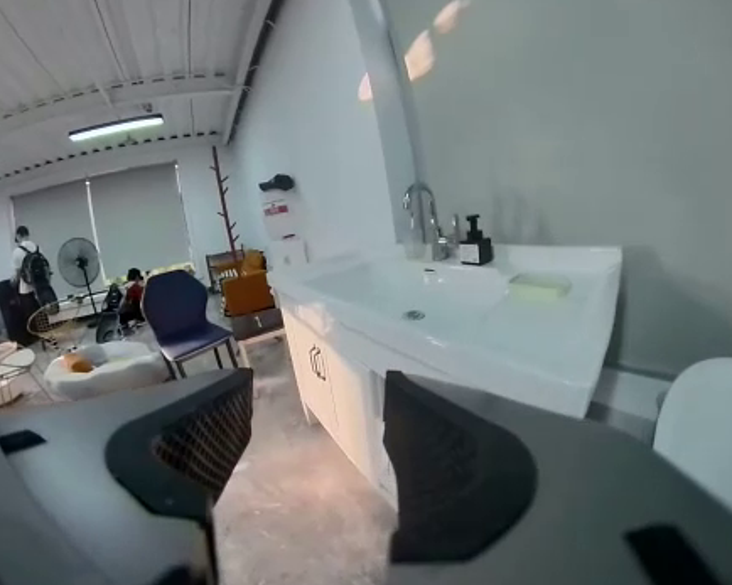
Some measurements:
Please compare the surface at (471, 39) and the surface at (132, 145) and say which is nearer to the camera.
The surface at (471, 39)
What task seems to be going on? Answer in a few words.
Possibly tidying or cleaning the sink
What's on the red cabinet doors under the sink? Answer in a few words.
The doors are white, with dark handles
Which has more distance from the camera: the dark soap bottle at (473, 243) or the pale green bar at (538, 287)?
The dark soap bottle
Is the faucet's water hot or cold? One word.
Unknown
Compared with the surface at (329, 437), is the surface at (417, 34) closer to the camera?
Yes
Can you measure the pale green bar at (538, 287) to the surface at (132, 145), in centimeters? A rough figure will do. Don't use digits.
Five hundred thirty-four centimetres
